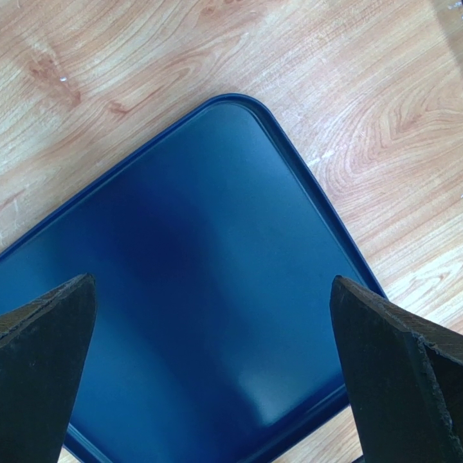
[request] What advance is still needed to bring the fingertips level with the blue tray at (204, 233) (mm)?
[reply] About 57 mm.
[request] how much do we shift the wrist sideways to center the fingers on the blue tray
Answer in mm.
[reply] Left 5 mm.
